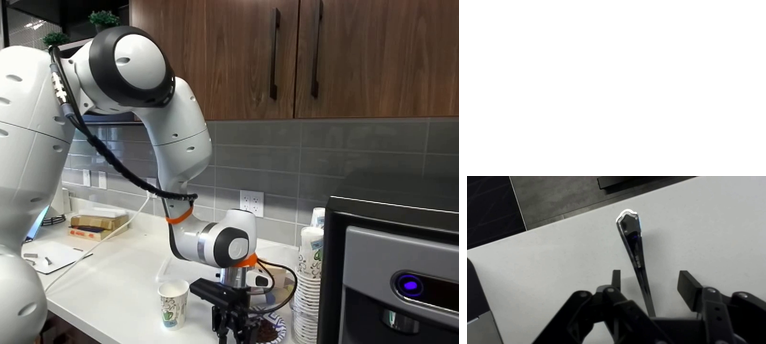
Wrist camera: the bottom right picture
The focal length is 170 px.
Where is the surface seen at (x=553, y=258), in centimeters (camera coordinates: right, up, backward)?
(-7.6, 0.3, -20.0)

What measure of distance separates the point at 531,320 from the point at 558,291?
54 mm

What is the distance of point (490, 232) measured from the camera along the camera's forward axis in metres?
1.223

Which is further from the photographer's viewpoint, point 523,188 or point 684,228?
point 523,188

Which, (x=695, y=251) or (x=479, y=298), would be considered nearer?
(x=695, y=251)

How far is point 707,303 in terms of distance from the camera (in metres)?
0.100

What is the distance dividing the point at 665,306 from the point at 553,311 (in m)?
0.134

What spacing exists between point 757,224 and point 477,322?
0.319 metres

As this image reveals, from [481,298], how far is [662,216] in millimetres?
237

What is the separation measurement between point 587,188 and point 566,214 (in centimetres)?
21.2

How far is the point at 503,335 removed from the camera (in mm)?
223

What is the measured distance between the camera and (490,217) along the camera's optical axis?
1203mm

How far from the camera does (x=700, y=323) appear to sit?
9.2cm

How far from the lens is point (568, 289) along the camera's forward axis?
0.202 metres

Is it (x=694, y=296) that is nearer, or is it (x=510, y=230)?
(x=694, y=296)

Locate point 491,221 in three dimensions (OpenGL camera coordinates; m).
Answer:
(-0.889, 0.275, -1.207)

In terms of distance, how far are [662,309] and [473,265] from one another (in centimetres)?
23.7

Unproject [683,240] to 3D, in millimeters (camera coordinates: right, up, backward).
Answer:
(69, 21, -178)

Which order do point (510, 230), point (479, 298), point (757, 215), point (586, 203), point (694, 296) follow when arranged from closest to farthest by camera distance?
point (694, 296), point (757, 215), point (479, 298), point (586, 203), point (510, 230)

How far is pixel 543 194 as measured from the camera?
1.120 m

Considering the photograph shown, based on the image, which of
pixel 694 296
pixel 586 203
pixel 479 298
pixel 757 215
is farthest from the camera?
pixel 586 203

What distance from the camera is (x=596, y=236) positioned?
19.0cm

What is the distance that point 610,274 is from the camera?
19.3 centimetres
